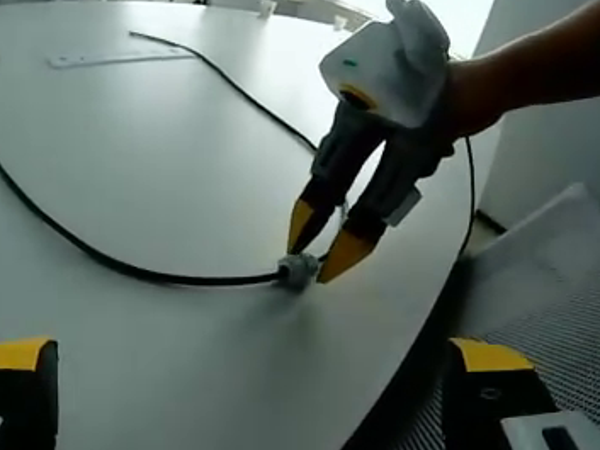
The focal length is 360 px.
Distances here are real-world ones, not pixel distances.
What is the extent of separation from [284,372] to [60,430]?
0.454ft

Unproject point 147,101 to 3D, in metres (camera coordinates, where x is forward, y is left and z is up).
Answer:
(0.422, 0.200, 0.162)

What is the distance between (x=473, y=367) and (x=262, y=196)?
0.936ft

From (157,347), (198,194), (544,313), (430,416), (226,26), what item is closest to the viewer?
(157,347)

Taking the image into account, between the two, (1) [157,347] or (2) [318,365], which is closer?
(1) [157,347]

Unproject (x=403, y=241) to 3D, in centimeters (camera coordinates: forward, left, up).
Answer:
(37.9, -11.3, -2.0)

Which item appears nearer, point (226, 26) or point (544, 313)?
point (544, 313)

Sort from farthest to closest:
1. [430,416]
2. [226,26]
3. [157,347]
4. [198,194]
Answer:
[226,26] → [198,194] → [430,416] → [157,347]

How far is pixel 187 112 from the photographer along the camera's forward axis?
43.1cm

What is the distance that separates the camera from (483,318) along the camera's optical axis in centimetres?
30.6

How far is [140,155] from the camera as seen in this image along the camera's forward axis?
32.8 cm

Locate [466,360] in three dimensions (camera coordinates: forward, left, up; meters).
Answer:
(0.092, -0.049, -0.040)

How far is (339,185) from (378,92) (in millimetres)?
96

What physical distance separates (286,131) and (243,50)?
0.428 m

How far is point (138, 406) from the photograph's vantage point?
163mm

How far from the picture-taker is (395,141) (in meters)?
0.242

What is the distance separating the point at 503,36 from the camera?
6.089ft

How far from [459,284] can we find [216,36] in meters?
0.798

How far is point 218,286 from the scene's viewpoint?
0.249 metres

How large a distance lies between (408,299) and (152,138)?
30.8cm

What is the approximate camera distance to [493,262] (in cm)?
36.8

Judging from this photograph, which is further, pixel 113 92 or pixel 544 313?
pixel 113 92

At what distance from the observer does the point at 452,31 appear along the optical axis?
2.121 metres
